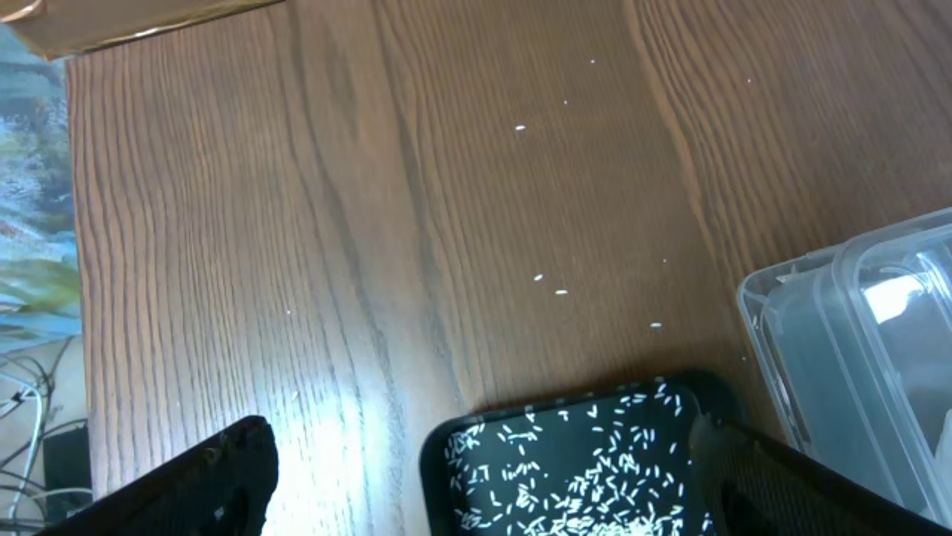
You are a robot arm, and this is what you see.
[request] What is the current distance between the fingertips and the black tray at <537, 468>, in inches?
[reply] 9.3 inches
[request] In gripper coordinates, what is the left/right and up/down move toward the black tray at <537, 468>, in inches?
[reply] right: 1.5 inches, down: 7.0 inches
